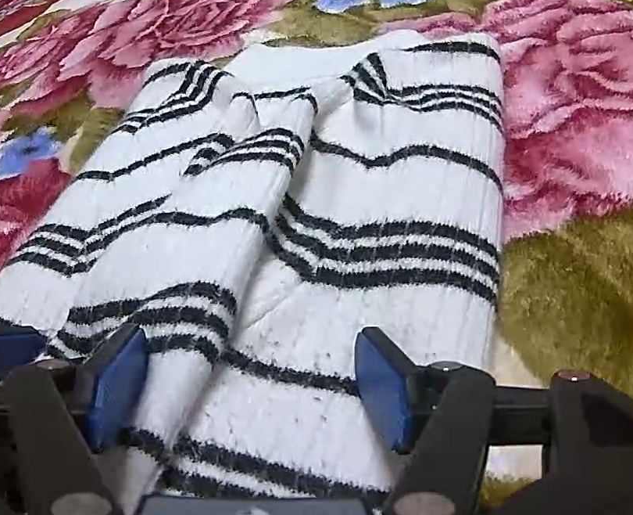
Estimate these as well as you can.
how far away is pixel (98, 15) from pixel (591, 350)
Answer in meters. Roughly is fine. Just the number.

0.62

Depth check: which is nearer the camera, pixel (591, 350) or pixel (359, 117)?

pixel (591, 350)

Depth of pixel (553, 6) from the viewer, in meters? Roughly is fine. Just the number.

0.34

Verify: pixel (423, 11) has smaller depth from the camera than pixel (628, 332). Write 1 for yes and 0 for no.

0

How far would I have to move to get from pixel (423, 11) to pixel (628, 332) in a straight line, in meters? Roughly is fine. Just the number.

0.29

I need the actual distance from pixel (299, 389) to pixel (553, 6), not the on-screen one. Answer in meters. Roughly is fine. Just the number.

0.32

